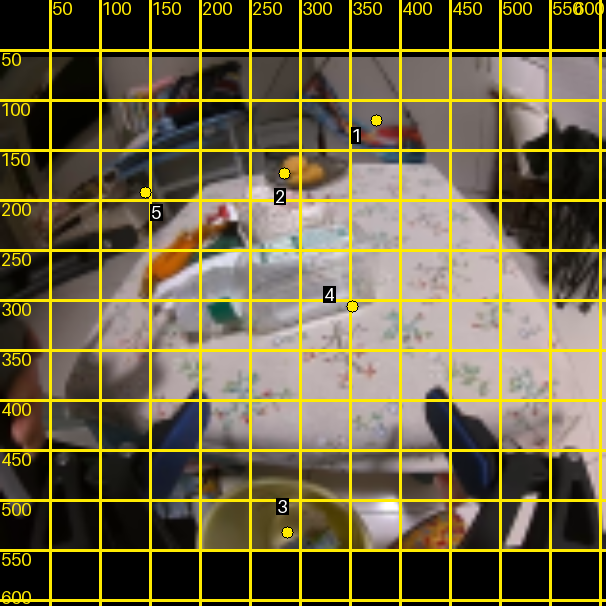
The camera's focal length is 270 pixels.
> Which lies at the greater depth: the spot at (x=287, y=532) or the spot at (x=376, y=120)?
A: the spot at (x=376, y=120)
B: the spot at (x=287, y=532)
A: the spot at (x=376, y=120)
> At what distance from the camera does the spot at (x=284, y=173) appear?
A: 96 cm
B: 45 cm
B: 45 cm
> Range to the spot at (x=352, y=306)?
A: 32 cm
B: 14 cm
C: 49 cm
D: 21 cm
D: 21 cm
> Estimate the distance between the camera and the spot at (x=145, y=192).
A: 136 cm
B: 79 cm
A: 136 cm
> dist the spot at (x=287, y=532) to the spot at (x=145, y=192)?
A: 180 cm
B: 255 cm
A: 180 cm
